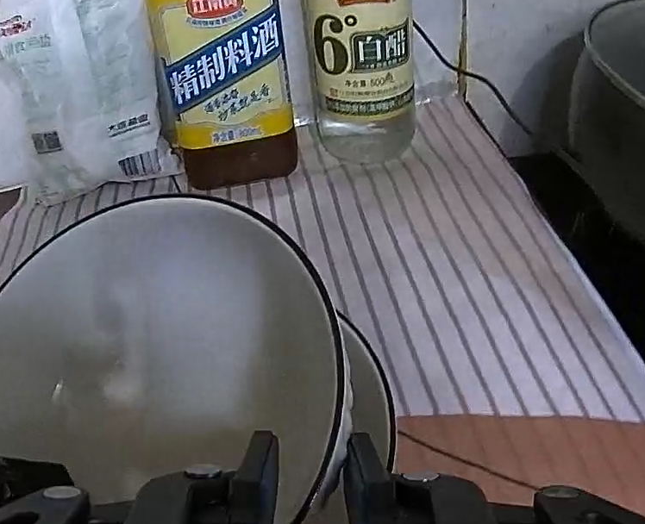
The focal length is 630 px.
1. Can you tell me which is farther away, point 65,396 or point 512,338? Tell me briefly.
As for point 65,396 and point 512,338, the farther away is point 512,338.
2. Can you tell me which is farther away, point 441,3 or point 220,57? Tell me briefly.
As for point 441,3 and point 220,57, the farther away is point 441,3.
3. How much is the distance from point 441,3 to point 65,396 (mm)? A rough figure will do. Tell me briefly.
As the crow flies, point 441,3 to point 65,396 is 369 millimeters.
